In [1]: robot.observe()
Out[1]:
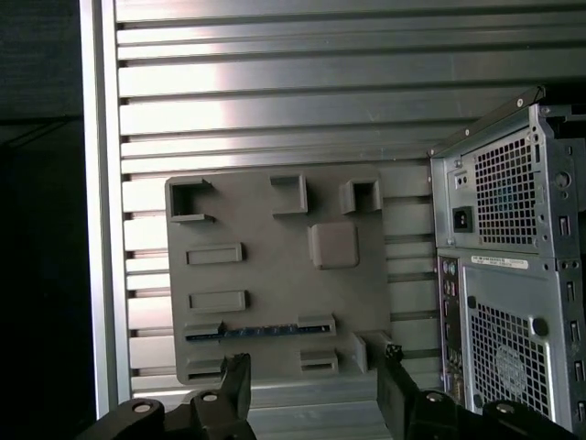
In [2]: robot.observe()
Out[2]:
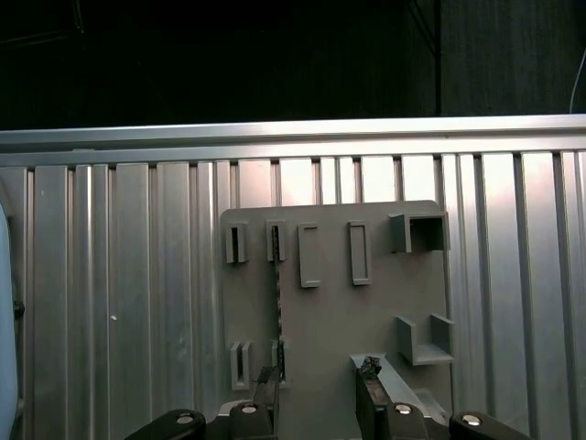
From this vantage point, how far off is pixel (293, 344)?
0.337 m.

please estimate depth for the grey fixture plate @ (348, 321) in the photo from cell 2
0.338 m.

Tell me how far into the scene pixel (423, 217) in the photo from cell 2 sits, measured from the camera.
0.309 m.

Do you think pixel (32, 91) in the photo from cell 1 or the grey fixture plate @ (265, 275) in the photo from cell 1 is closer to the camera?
The grey fixture plate @ (265, 275) in the photo from cell 1.

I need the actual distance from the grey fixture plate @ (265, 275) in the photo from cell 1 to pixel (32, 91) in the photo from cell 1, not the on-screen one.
1.333 m.

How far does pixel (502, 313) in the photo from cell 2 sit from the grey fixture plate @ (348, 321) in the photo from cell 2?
0.149 m.

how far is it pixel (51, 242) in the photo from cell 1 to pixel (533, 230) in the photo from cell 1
1.367 m.

